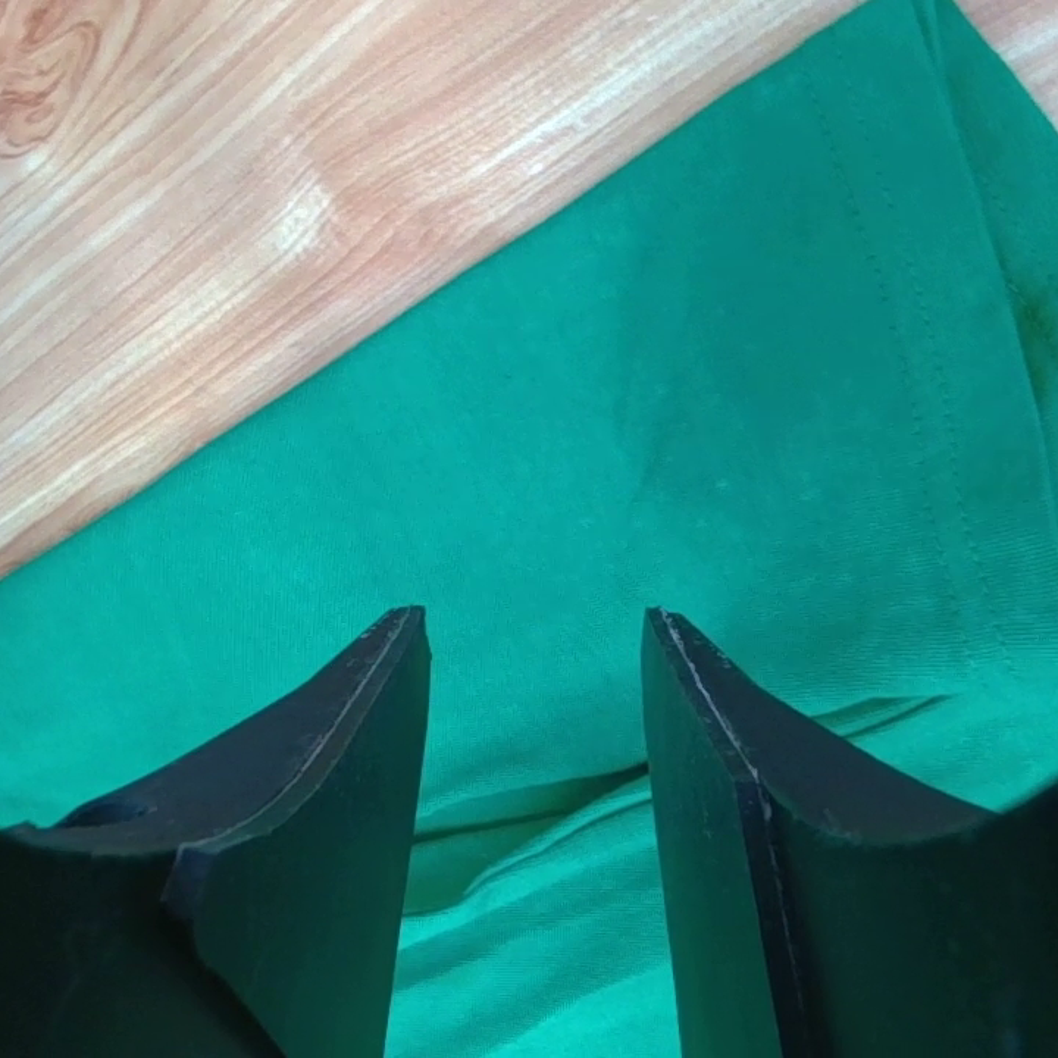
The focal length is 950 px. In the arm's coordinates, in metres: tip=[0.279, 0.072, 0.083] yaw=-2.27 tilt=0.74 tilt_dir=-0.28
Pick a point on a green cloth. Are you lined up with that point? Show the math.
Green cloth: at (804, 406)
Where the gripper would land, going straight down: (642, 538)
Gap right in the picture ≈ 0.034 m
Gap up in the picture ≈ 0.031 m
Picture right, in the arm's axes = (cos(yaw), sin(yaw)) = (cos(-2.27), sin(-2.27)) = (-0.644, -0.765)
Picture up, in the arm's axes = (-sin(yaw), cos(yaw)) = (0.765, -0.644)
Move = gap right × picture right + gap up × picture up = 0.034 × (-0.644, -0.765) + 0.031 × (0.765, -0.644) = (0.002, -0.046) m
Goal = tip + move = (0.279, 0.072) + (0.002, -0.046) = (0.281, 0.026) m
Distance to move = √(0.002² + (-0.046)²) = 0.046 m
Lined up (within 0.02 m)? 0.046 ≥ 0.02, so no
